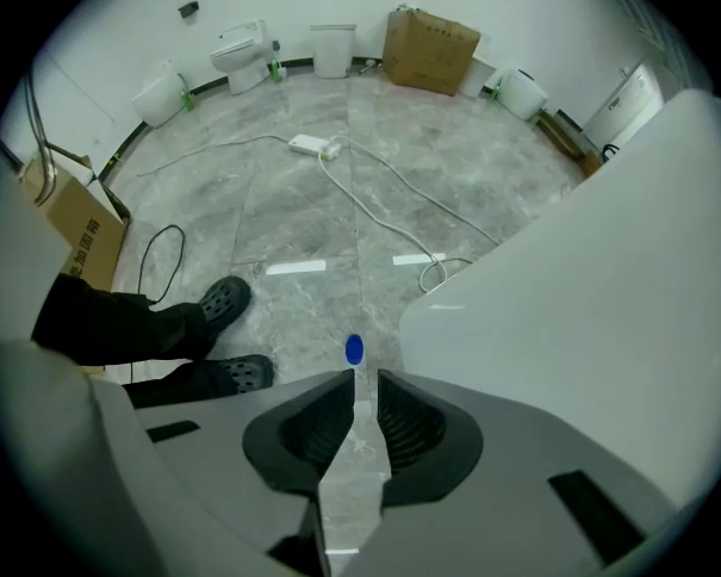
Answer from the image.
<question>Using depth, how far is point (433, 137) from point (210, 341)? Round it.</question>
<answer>about 1.28 m</answer>
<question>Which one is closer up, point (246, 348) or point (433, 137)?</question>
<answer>point (246, 348)</answer>
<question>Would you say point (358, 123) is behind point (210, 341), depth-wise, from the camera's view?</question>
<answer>yep</answer>
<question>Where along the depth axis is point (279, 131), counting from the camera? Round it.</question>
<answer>about 0.68 m</answer>
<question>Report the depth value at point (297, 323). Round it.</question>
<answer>about 0.47 m</answer>
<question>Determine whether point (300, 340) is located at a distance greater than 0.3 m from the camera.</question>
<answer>yep</answer>
